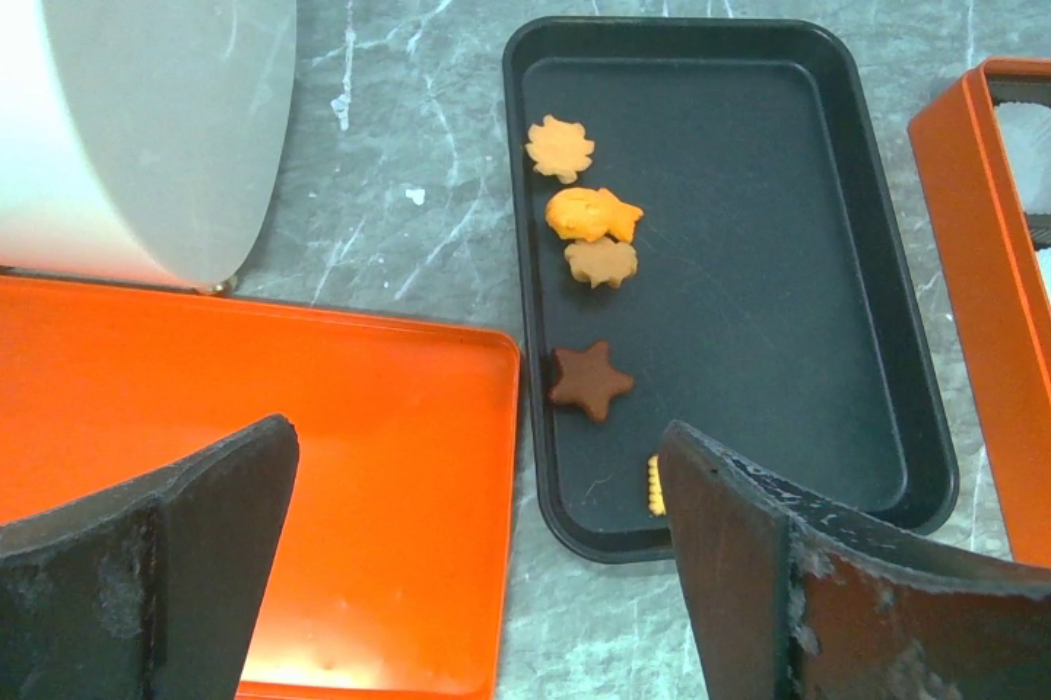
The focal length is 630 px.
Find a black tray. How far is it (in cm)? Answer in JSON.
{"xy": [762, 328], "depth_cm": 39.1}
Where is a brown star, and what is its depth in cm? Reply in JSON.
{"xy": [594, 382], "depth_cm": 35.8}
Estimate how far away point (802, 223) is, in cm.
41.4
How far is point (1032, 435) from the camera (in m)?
0.352
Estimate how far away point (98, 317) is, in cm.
35.4
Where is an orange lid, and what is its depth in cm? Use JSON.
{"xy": [78, 379], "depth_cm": 34.5}
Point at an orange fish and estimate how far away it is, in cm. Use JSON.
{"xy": [586, 212], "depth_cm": 38.0}
